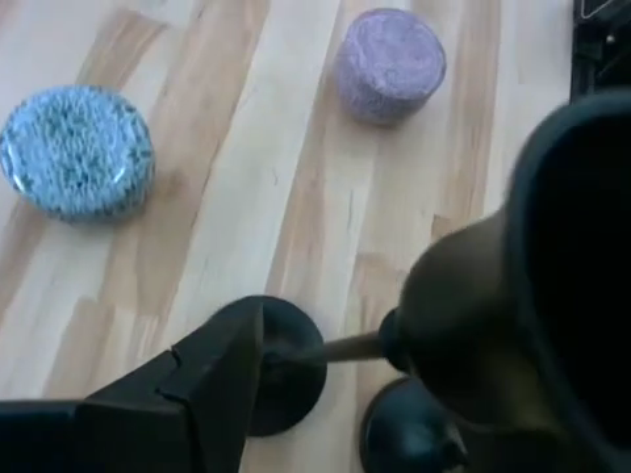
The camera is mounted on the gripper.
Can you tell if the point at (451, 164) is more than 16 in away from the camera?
Nope.

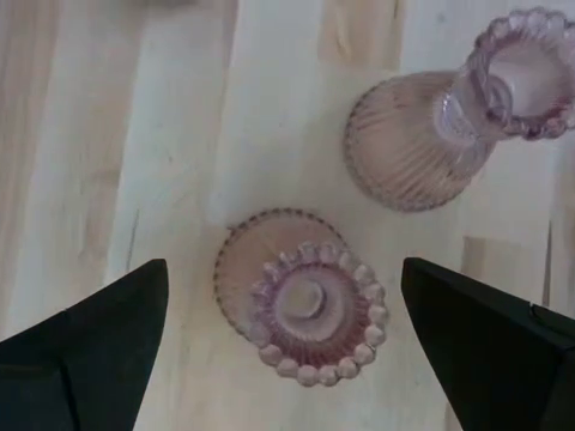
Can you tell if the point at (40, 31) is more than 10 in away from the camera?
Nope.

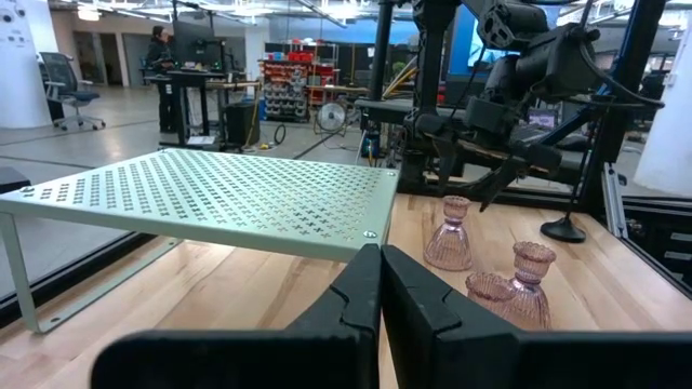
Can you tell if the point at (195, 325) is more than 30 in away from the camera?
Nope.

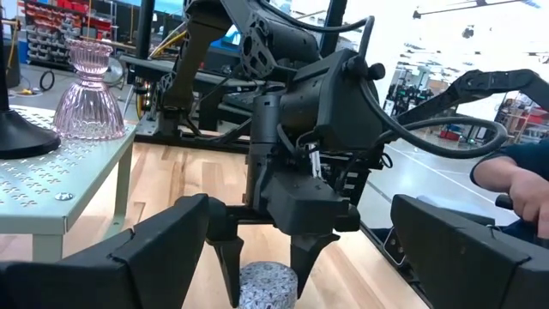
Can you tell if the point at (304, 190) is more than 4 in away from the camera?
Yep.

